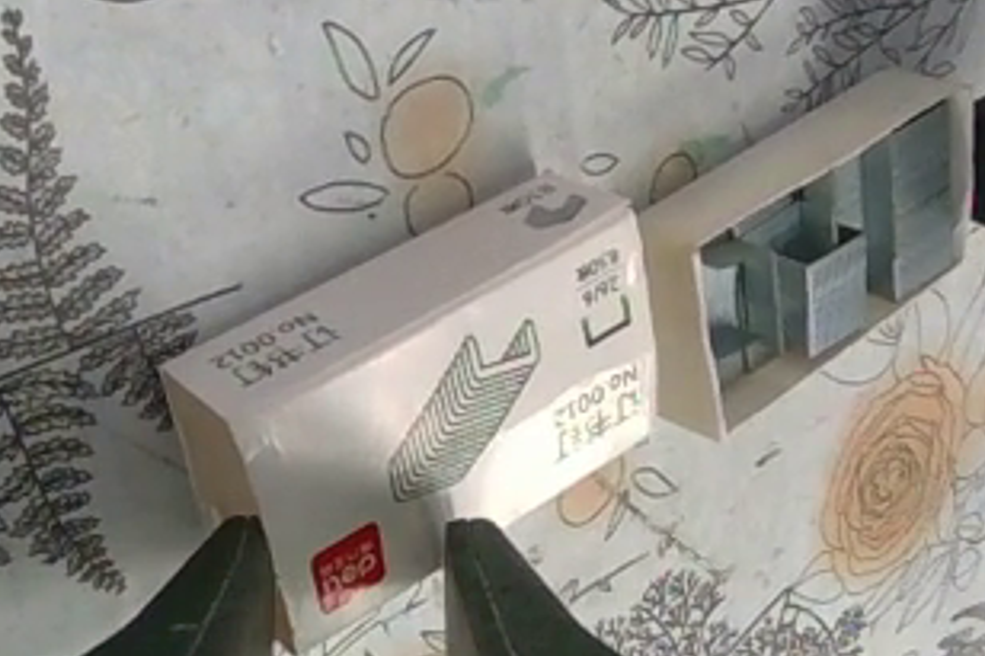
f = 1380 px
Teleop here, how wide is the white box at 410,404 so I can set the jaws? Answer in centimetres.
3.3
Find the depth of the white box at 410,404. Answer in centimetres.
14.1
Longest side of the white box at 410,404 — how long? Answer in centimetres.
5.4
